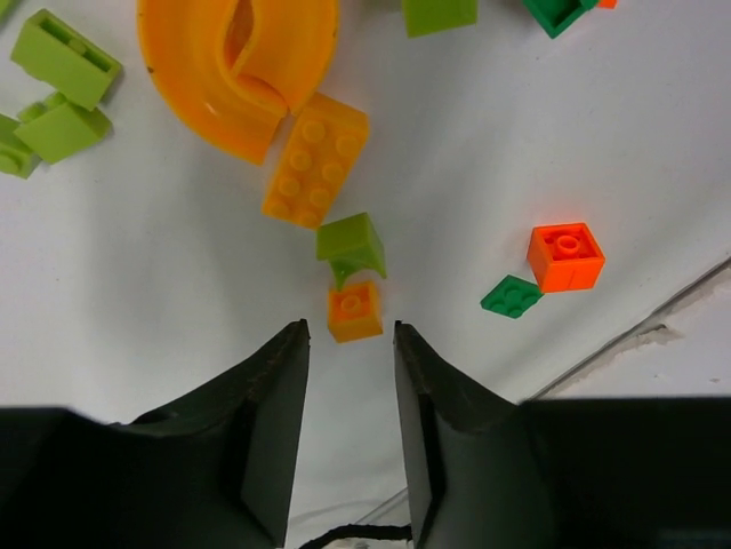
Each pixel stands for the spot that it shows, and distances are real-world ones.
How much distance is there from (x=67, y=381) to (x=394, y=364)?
13.6 cm

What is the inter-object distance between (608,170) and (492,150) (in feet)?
0.11

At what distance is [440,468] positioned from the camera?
2.54 inches

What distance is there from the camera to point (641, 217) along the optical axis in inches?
5.25

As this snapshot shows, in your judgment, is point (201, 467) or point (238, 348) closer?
point (201, 467)

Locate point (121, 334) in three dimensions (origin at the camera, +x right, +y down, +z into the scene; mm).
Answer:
(-91, 22, 162)

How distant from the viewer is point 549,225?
0.440 feet

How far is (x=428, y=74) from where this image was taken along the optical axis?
0.10m

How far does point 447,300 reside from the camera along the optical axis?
157 mm

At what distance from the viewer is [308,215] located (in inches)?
4.55

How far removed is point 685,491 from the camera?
0.097ft

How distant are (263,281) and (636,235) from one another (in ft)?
0.39

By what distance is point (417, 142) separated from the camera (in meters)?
0.11

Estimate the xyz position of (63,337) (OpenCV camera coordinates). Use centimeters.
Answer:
(-11.2, 2.3, 16.2)

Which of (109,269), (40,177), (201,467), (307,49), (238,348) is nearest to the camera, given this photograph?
(201,467)

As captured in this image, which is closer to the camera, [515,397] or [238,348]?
[238,348]

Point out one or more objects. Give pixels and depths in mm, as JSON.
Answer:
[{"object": "green brick", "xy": [352, 243], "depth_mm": 123}, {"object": "small orange brick", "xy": [354, 311], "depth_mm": 144}]

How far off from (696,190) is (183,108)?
13.7 cm
